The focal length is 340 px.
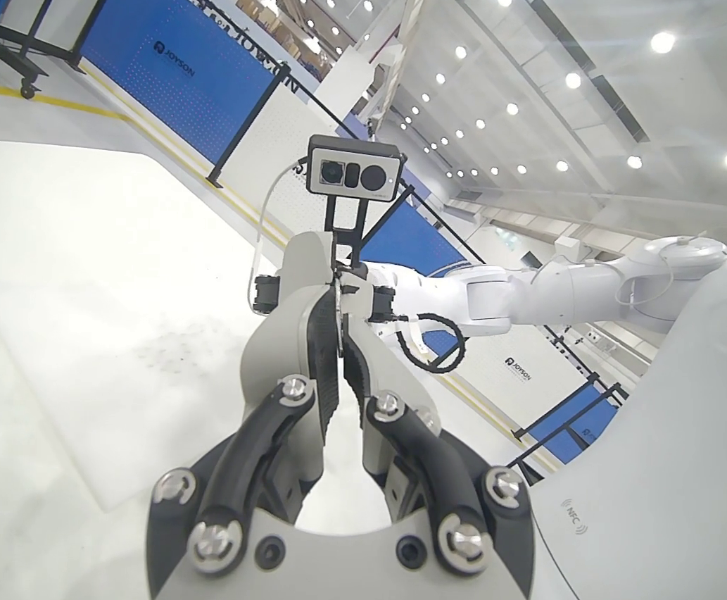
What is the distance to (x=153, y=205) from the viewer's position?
53.3 cm

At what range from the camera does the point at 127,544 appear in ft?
0.624

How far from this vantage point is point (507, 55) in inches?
186.81

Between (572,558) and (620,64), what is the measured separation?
514.5 centimetres

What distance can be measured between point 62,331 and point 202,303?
0.183m

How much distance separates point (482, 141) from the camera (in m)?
6.508

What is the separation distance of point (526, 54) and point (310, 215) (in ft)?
12.603

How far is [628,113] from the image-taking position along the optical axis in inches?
162.92

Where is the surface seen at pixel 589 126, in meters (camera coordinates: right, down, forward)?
(3.113, -2.392, 4.698)

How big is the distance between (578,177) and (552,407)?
4002mm

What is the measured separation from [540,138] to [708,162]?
234.5cm

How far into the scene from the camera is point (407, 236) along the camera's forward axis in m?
3.363

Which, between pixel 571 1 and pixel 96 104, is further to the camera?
pixel 571 1

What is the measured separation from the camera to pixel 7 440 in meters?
0.181

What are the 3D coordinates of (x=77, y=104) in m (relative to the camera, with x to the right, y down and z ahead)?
(-2.053, -1.413, 2.273)

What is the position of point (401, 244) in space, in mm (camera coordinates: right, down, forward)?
(376, -553, 3393)

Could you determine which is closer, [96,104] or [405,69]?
[96,104]

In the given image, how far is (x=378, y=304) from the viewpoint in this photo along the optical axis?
20.8 centimetres

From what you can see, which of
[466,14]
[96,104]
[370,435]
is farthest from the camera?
[466,14]

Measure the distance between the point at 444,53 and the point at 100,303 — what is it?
22.228ft

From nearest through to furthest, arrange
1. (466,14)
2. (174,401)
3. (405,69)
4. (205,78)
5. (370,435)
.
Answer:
(370,435) → (174,401) → (205,78) → (466,14) → (405,69)

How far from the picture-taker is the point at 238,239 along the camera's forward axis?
2.296 feet

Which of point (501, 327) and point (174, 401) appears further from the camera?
point (501, 327)
